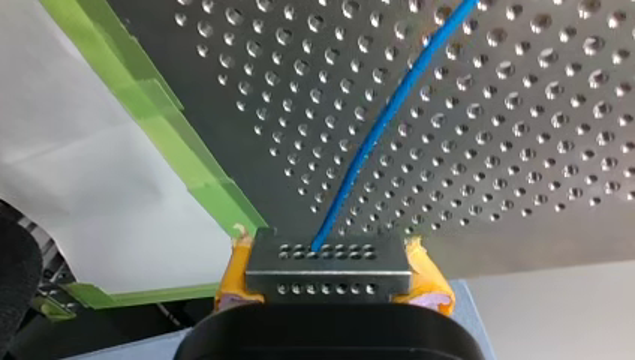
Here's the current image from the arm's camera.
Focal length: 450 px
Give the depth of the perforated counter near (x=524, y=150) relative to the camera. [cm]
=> 26.8
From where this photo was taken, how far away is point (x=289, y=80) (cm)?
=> 26.6
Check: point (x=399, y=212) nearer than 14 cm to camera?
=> No
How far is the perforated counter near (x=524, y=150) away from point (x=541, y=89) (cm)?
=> 4.2
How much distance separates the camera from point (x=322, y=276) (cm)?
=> 10.9
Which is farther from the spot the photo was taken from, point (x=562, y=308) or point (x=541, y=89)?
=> point (x=562, y=308)
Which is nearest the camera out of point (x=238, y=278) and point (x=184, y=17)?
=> point (x=238, y=278)
